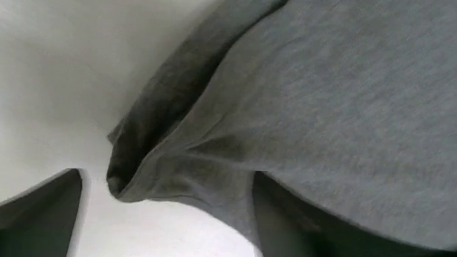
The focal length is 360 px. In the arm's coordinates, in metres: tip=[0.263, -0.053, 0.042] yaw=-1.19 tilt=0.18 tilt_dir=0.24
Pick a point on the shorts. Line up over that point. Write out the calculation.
Shorts: at (166, 162)
Going straight down, the gripper lands at: (165, 150)
Error right in the picture ≈ 0.000 m
Error up in the picture ≈ -0.011 m
Picture right, in the arm's axes = (cos(yaw), sin(yaw)) = (cos(-1.19), sin(-1.19)) = (0.372, -0.928)
Picture up, in the arm's axes = (-sin(yaw), cos(yaw)) = (0.928, 0.372)
Move = error right × picture right + error up × picture up = 0.000 × (0.372, -0.928) + (-0.011) × (0.928, 0.372) = (-0.010, -0.004) m
Goal = tip + move = (0.263, -0.053) + (-0.010, -0.004) = (0.253, -0.057) m
Length of the move = √((-0.010)² + (-0.004)²) = 0.011 m
Lined up before the move (within 0.02 m)? 0.011 < 0.02, so yes
